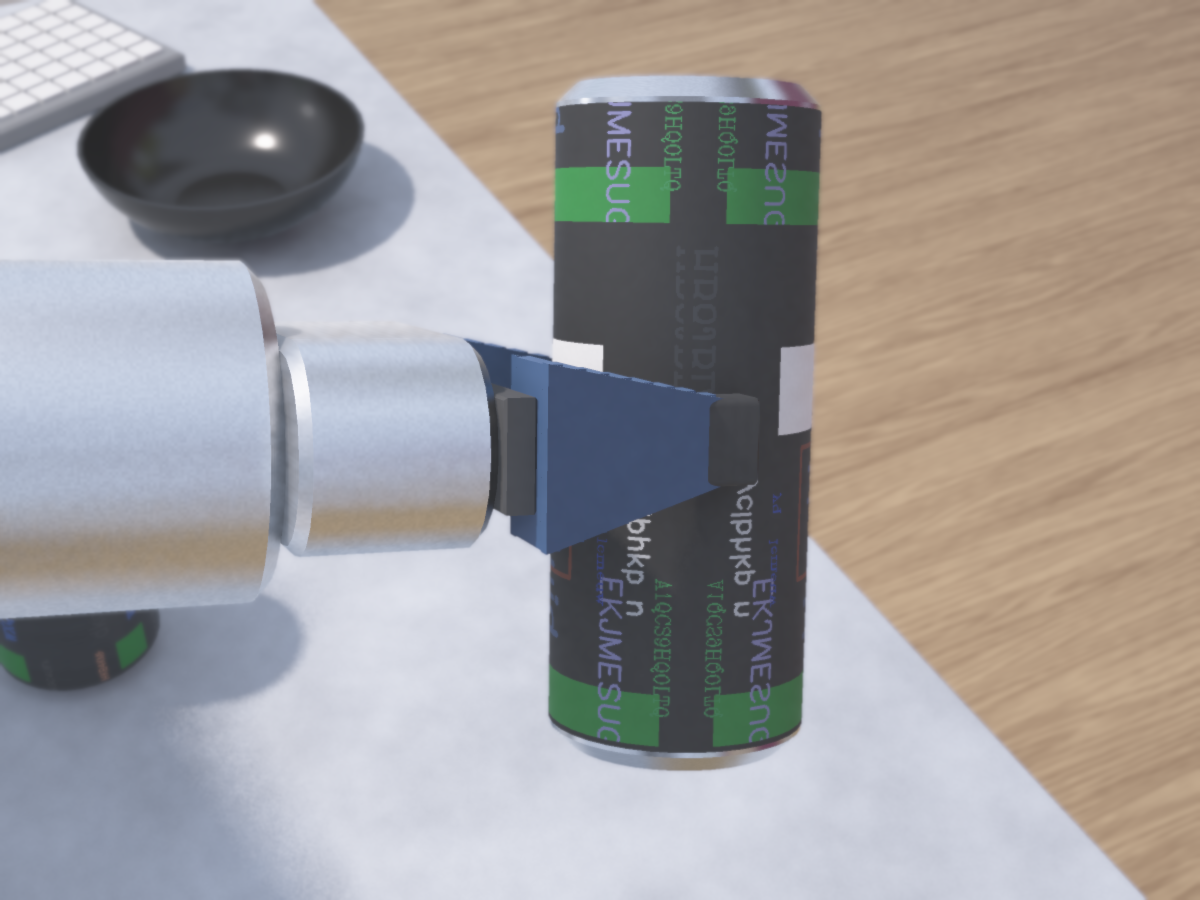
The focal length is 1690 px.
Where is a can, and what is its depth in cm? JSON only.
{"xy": [700, 313], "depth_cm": 31.5}
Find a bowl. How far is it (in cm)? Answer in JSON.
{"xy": [222, 152], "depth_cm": 100.3}
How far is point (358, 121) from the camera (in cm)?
95.7
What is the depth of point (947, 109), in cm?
274.0
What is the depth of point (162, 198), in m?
0.97
